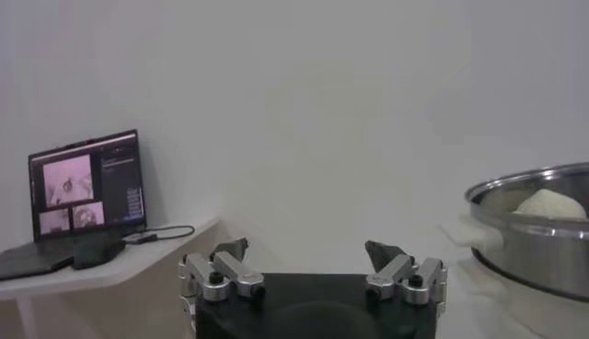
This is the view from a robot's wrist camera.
Question: The spot at (510,90) is less than 90 cm from camera, true?
Answer: Yes.

Question: Which of these is closer to the viewer: the spot at (8,224) or the spot at (291,39)? Reply in plain English.
Answer: The spot at (291,39).

Question: Work out which of the spot at (86,20) and the spot at (327,40) is closer to the camera. Reply in plain English.
Answer: The spot at (327,40) is nearer the lens.

Question: How far away from the viewer does the spot at (13,174) sit? (Unit: cm) Reply in plain English.
Answer: It's 90.8 cm away.

Question: Distance of the spot at (227,49) from camera < 45 cm?
Answer: No.

Question: Find the distance between the spot at (86,20) and the spot at (8,224). (Unit: cm) Reply in plain English.
Answer: About 65.7 cm.

